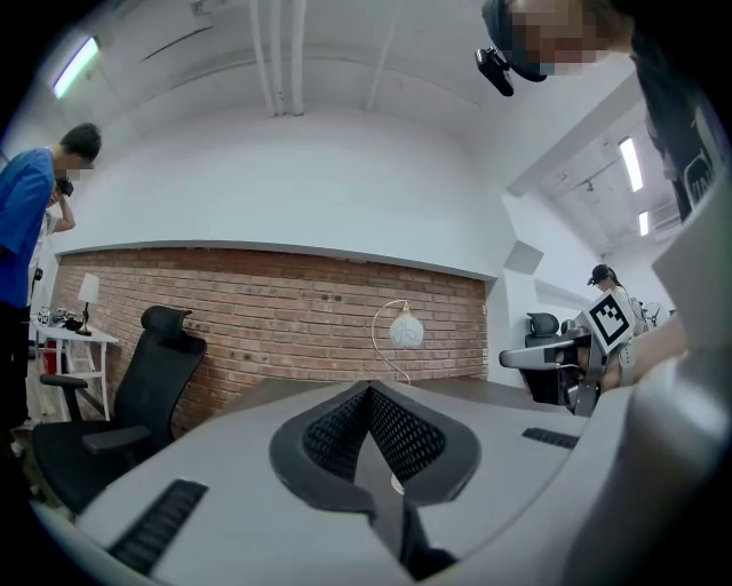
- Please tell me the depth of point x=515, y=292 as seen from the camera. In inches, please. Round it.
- The picture puts point x=515, y=292 at a depth of 40 in.
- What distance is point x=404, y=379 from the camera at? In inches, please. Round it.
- Along the camera's viewing axis, point x=404, y=379 is 36 in out.
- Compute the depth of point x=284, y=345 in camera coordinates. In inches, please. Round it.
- Point x=284, y=345 sits 33 in from the camera.
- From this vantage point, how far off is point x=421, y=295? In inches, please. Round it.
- From where the picture was taken, point x=421, y=295 is about 42 in away.
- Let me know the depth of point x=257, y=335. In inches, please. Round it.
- The picture puts point x=257, y=335 at a depth of 32 in.
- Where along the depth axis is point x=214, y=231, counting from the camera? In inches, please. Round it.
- The camera sees point x=214, y=231 at a depth of 29 in.
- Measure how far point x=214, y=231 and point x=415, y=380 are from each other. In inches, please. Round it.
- A straight line from point x=214, y=231 to point x=415, y=380 would be 56 in long.
